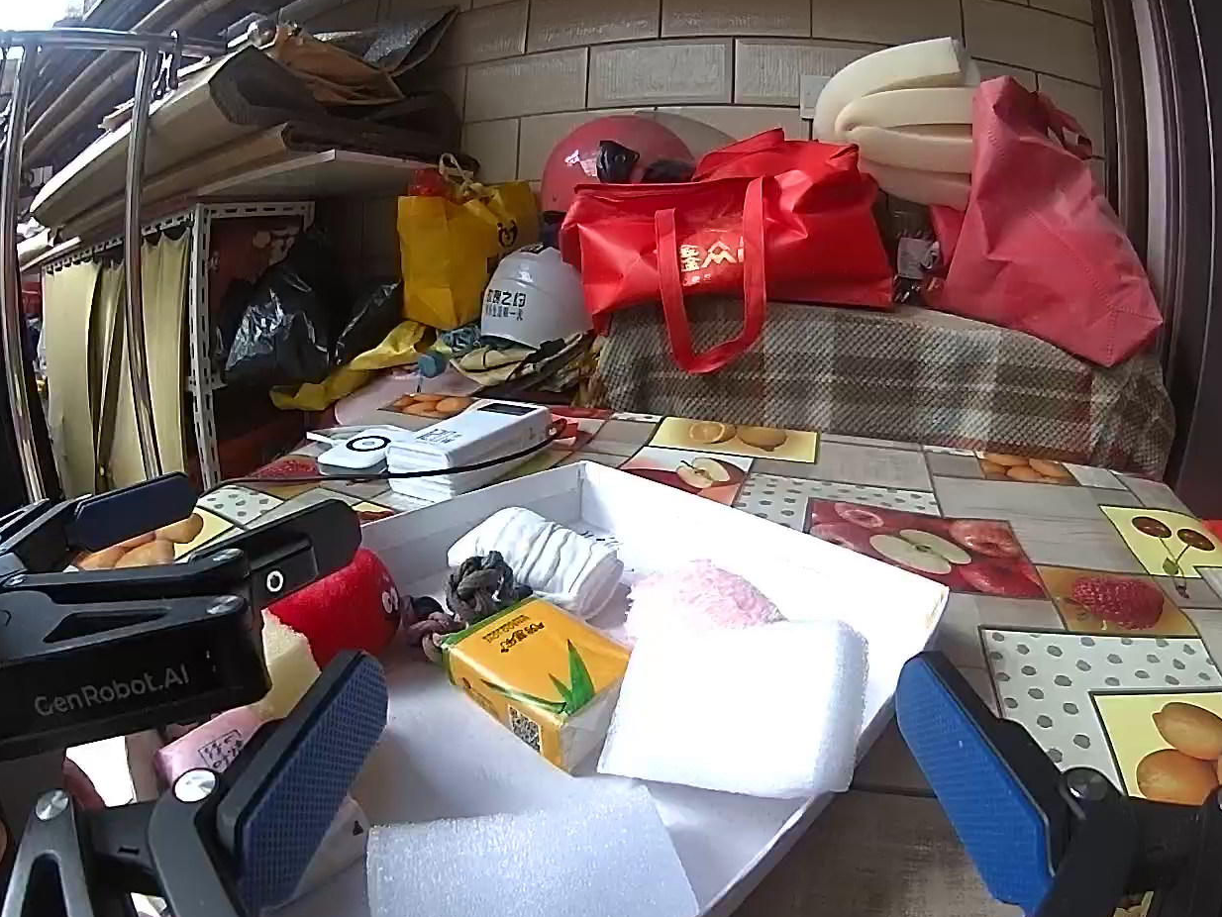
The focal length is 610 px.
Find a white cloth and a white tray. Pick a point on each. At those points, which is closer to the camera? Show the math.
White cloth: at (567, 567), depth ≈ 29.5 cm
White tray: at (441, 760), depth ≈ 20.3 cm
Comparison: 20.3 < 29.5
Answer: white tray
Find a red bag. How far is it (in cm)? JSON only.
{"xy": [771, 196], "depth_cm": 64.6}
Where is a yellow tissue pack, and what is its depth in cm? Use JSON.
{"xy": [535, 665], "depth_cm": 22.0}
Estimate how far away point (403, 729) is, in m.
0.217
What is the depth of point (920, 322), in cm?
64.5
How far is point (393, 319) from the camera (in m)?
0.958
